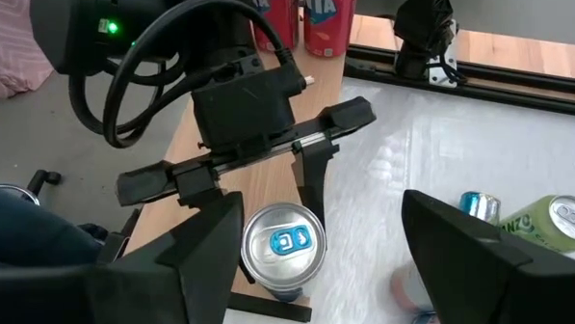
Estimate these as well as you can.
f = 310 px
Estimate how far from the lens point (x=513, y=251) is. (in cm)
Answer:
6.9 centimeters
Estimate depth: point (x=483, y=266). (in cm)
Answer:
6.9 centimeters
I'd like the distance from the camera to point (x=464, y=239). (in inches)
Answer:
3.0 inches
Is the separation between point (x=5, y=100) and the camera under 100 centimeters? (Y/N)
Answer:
N
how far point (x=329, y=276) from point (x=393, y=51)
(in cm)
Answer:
45.6 centimeters
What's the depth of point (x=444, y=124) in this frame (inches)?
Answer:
22.0 inches
